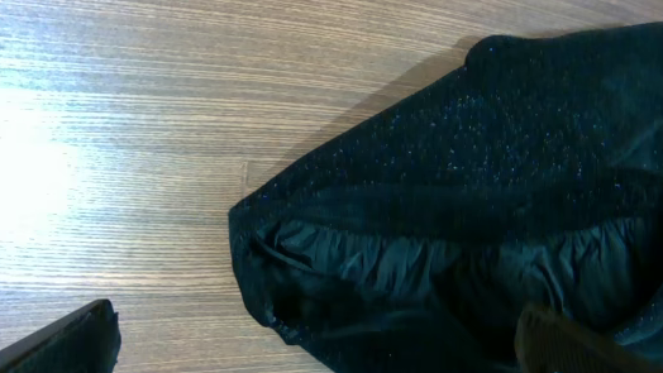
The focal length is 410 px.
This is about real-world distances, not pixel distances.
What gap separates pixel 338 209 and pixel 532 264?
0.504 feet

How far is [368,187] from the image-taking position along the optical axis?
0.988 feet

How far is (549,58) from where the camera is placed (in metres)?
0.34

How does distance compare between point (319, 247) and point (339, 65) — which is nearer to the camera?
point (319, 247)

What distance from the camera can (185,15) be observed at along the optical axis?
298 mm

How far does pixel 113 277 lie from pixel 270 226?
0.12 meters

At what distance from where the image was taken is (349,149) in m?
0.31

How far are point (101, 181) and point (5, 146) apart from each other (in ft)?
0.21

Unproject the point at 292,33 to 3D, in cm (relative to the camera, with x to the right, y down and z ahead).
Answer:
(-3.1, -12.2, 32.1)

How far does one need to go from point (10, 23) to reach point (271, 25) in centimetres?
17.7

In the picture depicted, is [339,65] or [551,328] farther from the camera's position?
[339,65]

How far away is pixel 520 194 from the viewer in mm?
320

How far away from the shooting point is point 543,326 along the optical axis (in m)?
0.09

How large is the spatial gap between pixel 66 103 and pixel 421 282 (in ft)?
0.94

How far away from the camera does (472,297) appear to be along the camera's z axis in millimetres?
316

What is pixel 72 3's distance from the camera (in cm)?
27.5

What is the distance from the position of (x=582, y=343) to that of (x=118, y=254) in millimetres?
288

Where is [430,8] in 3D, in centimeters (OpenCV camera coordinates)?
(8.7, -15.7, 35.8)

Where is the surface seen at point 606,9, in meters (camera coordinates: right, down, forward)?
(0.281, -0.181, 0.417)

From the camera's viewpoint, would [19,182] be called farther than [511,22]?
No

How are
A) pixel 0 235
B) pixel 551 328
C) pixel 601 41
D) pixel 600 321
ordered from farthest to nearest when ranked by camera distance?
1. pixel 601 41
2. pixel 600 321
3. pixel 0 235
4. pixel 551 328

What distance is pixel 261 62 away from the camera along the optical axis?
31.4cm

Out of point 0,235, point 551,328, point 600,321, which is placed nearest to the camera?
point 551,328
